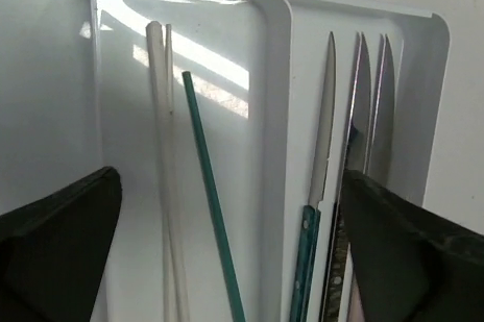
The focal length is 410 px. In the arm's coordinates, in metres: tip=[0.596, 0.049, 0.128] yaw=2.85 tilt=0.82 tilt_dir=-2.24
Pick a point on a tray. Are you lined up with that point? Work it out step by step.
Tray: at (35, 99)
Where the gripper would land if lowered vertically: (172, 137)
Gap right in the image ≈ -0.074 m
Gap up in the image ≈ 0.024 m
Image right, in the arm's axes = (cos(yaw), sin(yaw)) = (cos(2.85), sin(2.85)) = (-0.958, 0.287)
Image up, in the arm's axes = (-sin(yaw), cos(yaw)) = (-0.287, -0.958)
Move = gap right · image right + gap up · image up = -0.074 · (-0.958, 0.287) + 0.024 · (-0.287, -0.958) = (0.064, -0.044) m
New position = tip + move = (0.596, 0.049) + (0.064, -0.044) = (0.660, 0.005) m
Length of the move = √(0.064² + (-0.044)²) = 0.078 m
Lined up (within 0.02 m)? 0.078 ≥ 0.02, so no
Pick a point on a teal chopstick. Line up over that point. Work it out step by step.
Teal chopstick: at (200, 139)
Where the gripper would land if lowered vertically: (172, 137)
Gap right in the image ≈ 0.016 m
Gap up in the image ≈ -0.002 m
Image right, in the arm's axes = (cos(yaw), sin(yaw)) = (cos(2.85), sin(2.85)) = (-0.958, 0.287)
Image up, in the arm's axes = (-sin(yaw), cos(yaw)) = (-0.287, -0.958)
Move = gap right · image right + gap up · image up = 0.016 · (-0.958, 0.287) + (-0.002) · (-0.287, -0.958) = (-0.015, 0.007) m
New position = tip + move = (0.596, 0.049) + (-0.015, 0.007) = (0.581, 0.056) m
Length of the move = √((-0.015)² + 0.007²) = 0.017 m
Lined up already (within 0.02 m)? 0.017 < 0.02, so yes
